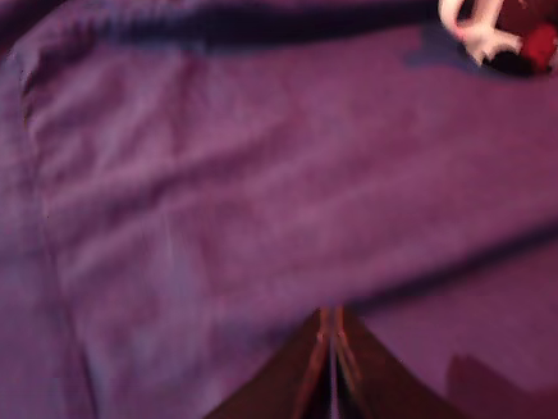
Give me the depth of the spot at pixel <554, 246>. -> 27.3 cm
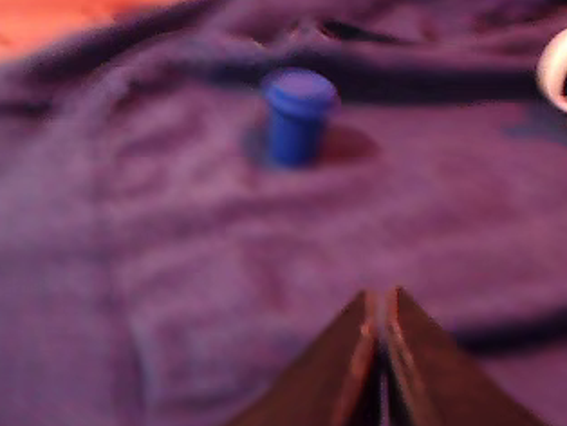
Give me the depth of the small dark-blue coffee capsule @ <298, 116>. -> 38.9 cm
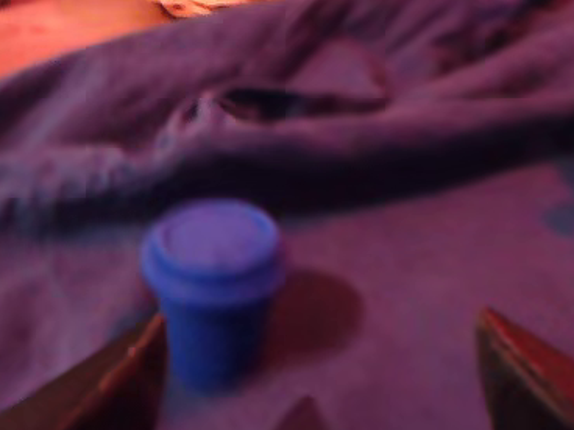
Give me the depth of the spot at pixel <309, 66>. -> 30.8 cm
